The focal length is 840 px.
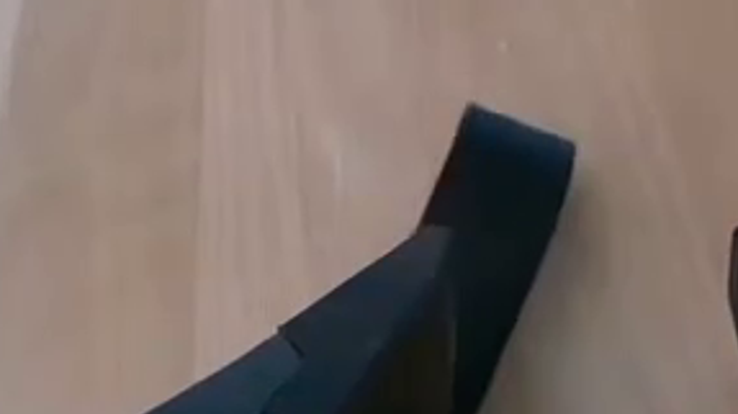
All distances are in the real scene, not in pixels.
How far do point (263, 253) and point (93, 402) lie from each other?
0.127 feet

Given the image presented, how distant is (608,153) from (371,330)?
8.7cm

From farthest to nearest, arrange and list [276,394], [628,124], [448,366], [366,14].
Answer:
1. [366,14]
2. [628,124]
3. [448,366]
4. [276,394]

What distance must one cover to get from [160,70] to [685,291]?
12.2cm

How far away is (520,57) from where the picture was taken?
164 millimetres

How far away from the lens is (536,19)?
167mm

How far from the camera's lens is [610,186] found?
147 mm

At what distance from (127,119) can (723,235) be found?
0.411 feet

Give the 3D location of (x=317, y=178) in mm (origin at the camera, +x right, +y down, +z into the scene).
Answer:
(-9, -6, 168)

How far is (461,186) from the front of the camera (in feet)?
0.431

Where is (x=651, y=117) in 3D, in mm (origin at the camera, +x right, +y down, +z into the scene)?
(53, -17, 149)

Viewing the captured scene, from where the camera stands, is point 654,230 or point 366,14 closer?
point 654,230

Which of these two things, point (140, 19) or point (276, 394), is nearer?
point (276, 394)

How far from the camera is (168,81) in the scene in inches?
7.48

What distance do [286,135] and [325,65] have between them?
0.017 metres

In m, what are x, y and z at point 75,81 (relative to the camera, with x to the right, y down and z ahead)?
(-0.064, -0.029, 0.198)

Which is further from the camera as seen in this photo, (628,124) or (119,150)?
(119,150)

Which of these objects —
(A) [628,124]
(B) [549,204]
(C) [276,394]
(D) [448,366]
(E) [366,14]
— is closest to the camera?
(C) [276,394]

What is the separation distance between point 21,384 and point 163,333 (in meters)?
0.028

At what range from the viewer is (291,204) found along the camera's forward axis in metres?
0.167

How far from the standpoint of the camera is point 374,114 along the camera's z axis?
0.169 m

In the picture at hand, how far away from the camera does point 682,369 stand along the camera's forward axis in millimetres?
130

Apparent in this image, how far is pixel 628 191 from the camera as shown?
0.476 ft
